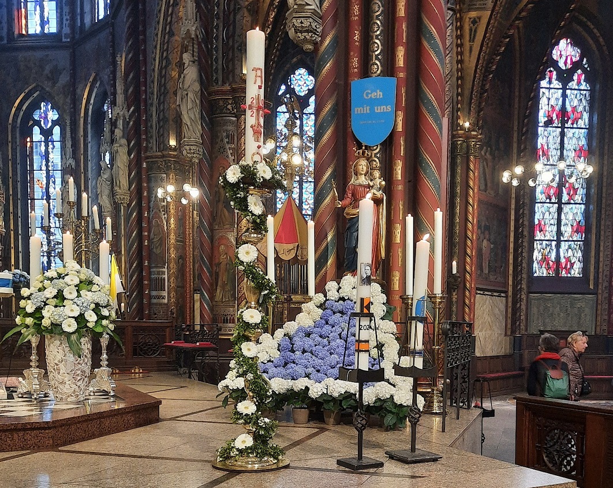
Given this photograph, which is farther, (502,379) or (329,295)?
(502,379)

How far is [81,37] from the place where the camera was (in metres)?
24.3

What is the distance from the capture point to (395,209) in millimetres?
7789

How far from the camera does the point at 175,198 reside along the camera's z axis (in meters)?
16.3

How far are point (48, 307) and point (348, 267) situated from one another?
11.2 feet

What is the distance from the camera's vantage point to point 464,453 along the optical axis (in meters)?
4.48

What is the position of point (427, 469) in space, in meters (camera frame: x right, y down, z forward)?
(0.67, 1.25, 3.96)

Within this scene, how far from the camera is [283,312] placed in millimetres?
10273

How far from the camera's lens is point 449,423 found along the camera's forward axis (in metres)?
5.90

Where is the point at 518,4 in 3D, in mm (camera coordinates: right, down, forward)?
(4634, -5253, 15664)

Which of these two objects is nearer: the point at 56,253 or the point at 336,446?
the point at 336,446

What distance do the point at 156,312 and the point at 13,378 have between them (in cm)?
908

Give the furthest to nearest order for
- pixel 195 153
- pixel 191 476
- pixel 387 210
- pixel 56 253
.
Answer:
pixel 56 253 > pixel 195 153 > pixel 387 210 > pixel 191 476

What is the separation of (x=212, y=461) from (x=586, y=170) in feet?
42.5

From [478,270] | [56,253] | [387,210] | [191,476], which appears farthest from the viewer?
[56,253]

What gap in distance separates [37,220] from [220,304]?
12552mm

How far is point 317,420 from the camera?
568 cm

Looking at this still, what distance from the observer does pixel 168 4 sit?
640 inches

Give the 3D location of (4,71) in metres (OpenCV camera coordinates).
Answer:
(-10.75, -6.13, 25.44)

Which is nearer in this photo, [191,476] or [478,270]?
[191,476]

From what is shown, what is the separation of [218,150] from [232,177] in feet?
38.8

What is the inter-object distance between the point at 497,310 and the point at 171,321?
9.40 m

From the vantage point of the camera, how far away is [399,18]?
25.5 feet
